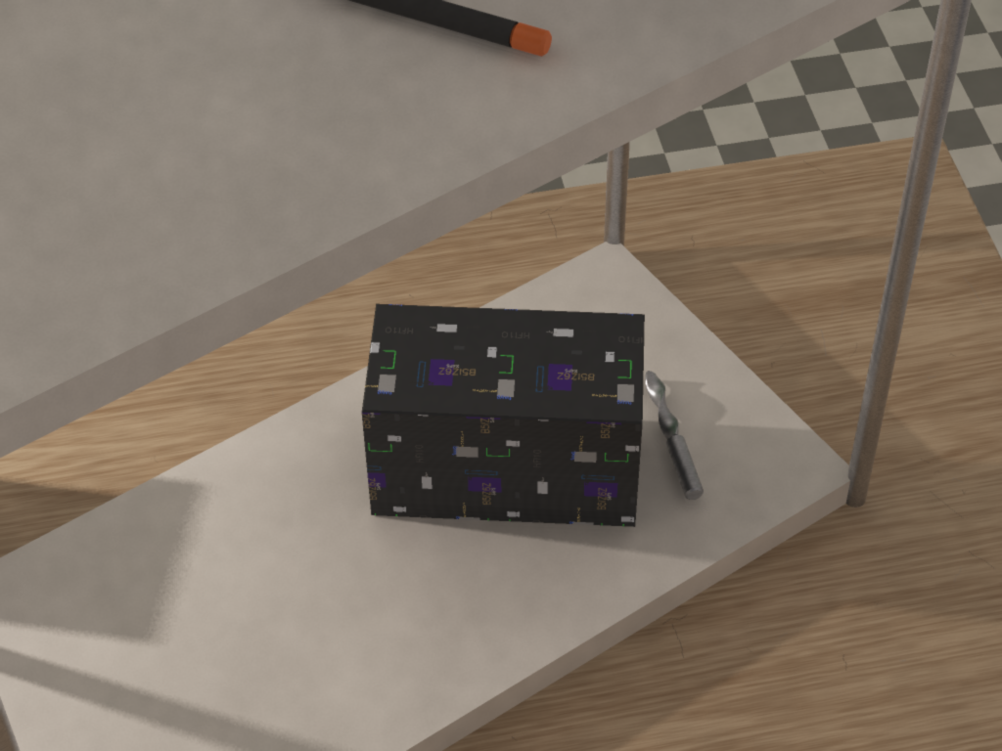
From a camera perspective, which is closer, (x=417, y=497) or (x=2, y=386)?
(x=2, y=386)

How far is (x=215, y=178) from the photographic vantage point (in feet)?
2.126

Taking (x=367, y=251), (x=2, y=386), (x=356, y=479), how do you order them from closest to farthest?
(x=2, y=386) → (x=367, y=251) → (x=356, y=479)

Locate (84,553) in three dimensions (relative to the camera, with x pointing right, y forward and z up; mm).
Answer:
(-188, 935, -81)

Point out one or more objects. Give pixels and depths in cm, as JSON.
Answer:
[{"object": "box", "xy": [504, 415], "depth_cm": 88.7}]

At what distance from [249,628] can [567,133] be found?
33.8cm

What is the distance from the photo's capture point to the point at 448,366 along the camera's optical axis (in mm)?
905

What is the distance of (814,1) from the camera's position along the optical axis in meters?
0.701

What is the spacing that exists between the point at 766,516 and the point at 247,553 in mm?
236

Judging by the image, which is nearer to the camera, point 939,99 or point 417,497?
point 939,99

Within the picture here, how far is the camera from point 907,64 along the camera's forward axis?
238.5 cm

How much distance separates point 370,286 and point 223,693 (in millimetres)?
259

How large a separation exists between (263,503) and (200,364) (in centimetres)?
10.9

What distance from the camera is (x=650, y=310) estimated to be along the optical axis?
1.028m

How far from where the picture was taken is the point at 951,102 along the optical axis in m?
2.343

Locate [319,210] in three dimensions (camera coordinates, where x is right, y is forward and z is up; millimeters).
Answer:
(-56, 638, 51)

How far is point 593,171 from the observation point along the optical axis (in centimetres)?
227.5

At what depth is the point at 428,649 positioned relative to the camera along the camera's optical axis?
90.1 cm
